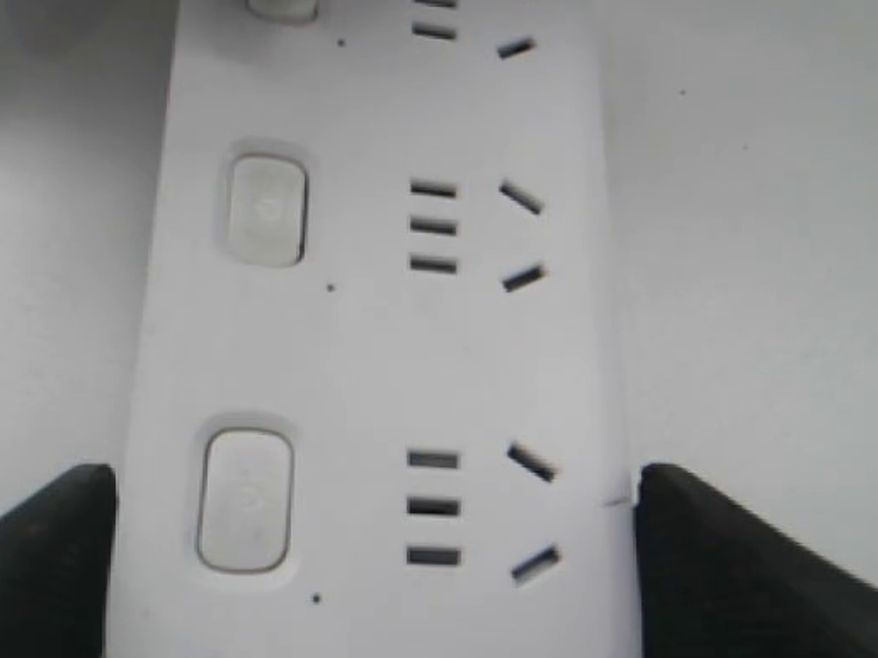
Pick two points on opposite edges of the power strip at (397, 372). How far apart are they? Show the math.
Actual span ≈ 6.9 cm
Endpoints: (138, 372), (616, 372)
Apparent span = 616 - 138 = 478 px
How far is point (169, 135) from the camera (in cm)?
12.3
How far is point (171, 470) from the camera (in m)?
0.11
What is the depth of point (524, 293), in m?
0.12
